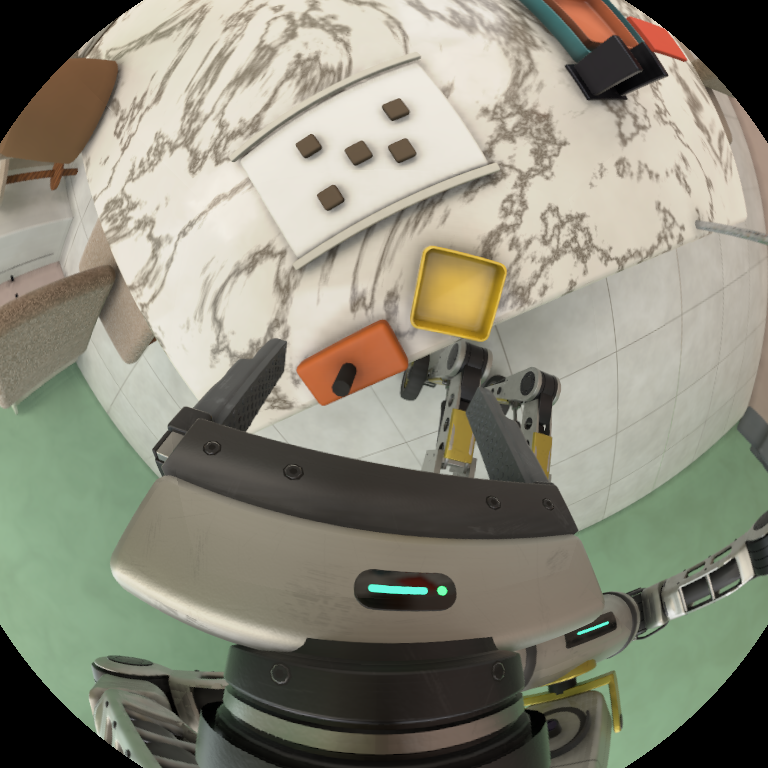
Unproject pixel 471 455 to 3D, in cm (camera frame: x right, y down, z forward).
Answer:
(19.3, 15.8, 56.7)

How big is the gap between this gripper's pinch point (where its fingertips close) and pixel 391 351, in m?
0.155

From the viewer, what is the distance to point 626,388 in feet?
3.611

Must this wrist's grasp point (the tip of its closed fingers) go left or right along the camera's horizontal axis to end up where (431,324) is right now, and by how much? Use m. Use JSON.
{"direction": "right", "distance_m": 0.055}

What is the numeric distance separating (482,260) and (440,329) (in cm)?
8.8

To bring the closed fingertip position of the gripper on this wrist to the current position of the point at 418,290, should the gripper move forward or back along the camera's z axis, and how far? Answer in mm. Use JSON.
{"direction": "forward", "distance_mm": 114}

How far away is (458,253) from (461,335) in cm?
8.8

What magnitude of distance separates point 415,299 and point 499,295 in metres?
0.090

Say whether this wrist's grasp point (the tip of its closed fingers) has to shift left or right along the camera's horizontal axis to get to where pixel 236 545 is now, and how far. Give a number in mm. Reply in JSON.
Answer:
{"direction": "left", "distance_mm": 25}

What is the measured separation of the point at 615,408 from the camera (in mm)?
1167

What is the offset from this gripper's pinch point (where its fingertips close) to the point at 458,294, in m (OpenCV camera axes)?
(0.085, -0.098, 0.137)

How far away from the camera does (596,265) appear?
24.9 cm

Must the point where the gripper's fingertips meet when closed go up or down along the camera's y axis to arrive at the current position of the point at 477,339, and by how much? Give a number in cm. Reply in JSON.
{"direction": "up", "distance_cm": 4.6}

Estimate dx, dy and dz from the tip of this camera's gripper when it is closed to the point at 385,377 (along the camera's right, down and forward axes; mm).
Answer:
(3, -5, 169)

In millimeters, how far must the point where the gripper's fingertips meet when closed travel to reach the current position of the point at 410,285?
179

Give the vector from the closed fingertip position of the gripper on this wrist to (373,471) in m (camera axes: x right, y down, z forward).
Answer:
(-0.002, 0.024, -0.089)

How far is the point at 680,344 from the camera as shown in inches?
36.17

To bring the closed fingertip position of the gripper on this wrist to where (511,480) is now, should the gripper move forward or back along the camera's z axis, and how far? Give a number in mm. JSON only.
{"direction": "back", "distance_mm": 53}

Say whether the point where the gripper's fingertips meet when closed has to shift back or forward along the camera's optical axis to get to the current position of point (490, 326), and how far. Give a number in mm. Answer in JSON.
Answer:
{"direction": "forward", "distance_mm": 125}

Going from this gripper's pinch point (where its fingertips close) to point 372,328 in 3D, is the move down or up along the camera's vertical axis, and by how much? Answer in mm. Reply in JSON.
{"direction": "up", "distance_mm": 58}
